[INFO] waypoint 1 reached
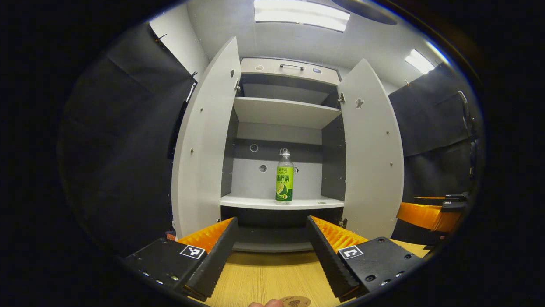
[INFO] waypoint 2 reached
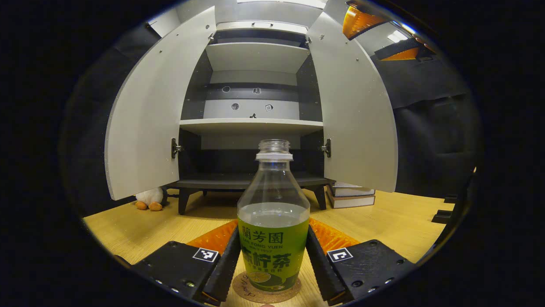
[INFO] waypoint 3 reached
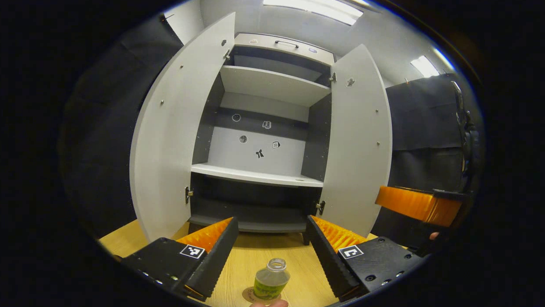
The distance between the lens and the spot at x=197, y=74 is 25.7 cm.
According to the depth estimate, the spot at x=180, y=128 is 26.4 cm from the camera.
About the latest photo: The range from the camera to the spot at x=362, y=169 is 29.2 cm.
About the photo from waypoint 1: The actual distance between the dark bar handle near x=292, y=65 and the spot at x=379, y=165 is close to 61.4 cm.
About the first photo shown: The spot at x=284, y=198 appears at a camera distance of 44.2 cm.
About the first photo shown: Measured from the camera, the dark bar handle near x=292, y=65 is 55.5 cm away.
